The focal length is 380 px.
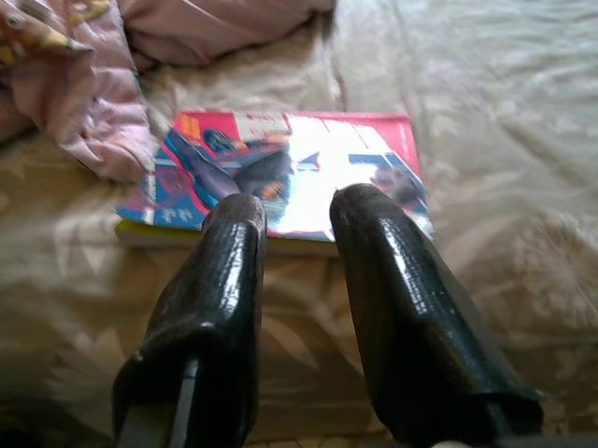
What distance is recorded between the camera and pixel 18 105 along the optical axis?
286mm

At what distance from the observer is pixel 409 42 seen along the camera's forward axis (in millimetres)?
404

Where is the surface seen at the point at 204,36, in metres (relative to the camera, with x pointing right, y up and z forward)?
(-0.092, 0.179, 0.367)

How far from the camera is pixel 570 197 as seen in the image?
0.244m

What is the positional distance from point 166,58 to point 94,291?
9.98 inches

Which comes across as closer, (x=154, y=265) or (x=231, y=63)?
(x=154, y=265)

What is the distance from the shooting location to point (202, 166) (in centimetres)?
26.1

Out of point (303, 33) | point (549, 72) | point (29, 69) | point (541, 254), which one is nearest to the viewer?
point (541, 254)

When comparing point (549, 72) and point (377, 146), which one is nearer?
point (377, 146)

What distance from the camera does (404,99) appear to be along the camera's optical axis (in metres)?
0.329

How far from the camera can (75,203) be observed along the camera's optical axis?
255 millimetres

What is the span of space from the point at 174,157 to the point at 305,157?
9.5 cm

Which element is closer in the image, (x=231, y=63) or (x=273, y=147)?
(x=273, y=147)

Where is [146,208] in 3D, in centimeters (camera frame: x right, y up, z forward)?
(-9.3, 0.6, 22.9)

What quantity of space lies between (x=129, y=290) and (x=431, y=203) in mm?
197

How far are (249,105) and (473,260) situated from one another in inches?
8.69

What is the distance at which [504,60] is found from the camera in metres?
0.369

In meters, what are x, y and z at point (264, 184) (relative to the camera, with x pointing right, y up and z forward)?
(-0.021, 0.022, 0.246)

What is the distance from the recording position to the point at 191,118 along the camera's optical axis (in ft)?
0.997

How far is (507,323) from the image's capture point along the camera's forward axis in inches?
8.47

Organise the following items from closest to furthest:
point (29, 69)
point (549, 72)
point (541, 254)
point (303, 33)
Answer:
point (541, 254) < point (29, 69) < point (549, 72) < point (303, 33)

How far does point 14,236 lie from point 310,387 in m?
0.217

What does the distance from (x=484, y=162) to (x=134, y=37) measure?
33.4 cm
